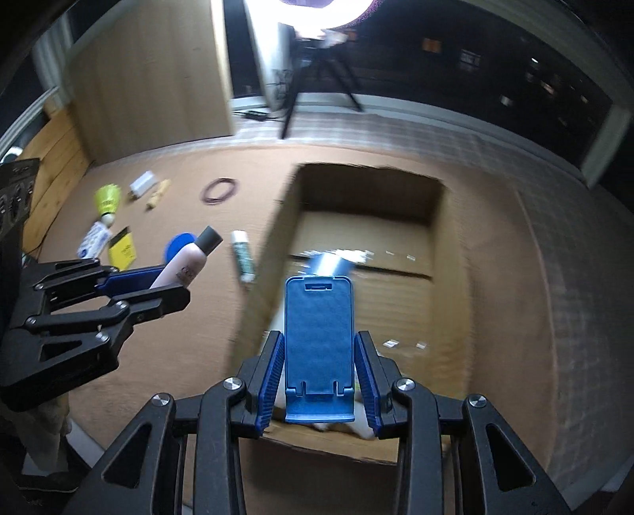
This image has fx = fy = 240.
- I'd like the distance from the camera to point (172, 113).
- 37.1 cm
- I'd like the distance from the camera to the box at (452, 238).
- 21.0 cm
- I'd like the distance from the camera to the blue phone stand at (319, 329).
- 12.1 cm
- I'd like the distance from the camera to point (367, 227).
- 27.4 cm
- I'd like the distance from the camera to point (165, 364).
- 22.0 cm
